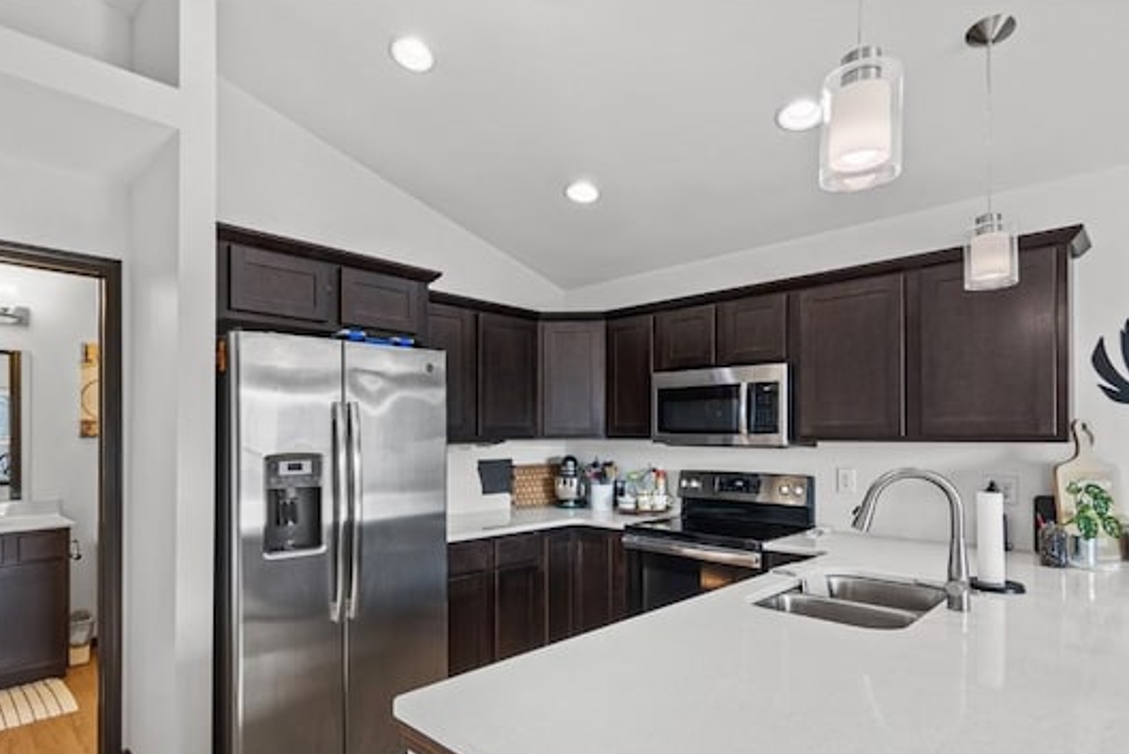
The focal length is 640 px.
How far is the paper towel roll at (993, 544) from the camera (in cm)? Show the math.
Endpoints: (990, 489), (990, 587)
Actual size ≈ 27.5 cm
Apparent size = 587 - 489 = 98 px
Distance = focal length * actual size / apparent size = 640 * 27.5 / 98 = 179.6 cm
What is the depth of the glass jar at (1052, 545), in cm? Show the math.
Endpoints: (1053, 523), (1054, 567)
Actual size ≈ 15.3 cm
Apparent size = sqrt((1054 - 1053)^2 + (567 - 523)^2) = 44 px
Distance = focal length * actual size / apparent size = 640 * 15.3 / 44 = 222.5 cm
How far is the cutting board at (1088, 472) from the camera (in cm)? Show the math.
Endpoints: (1072, 421), (1072, 517)
Actual size ≈ 36.2 cm
Apparent size = 517 - 421 = 96 px
Distance = focal length * actual size / apparent size = 640 * 36.2 / 96 = 241.3 cm
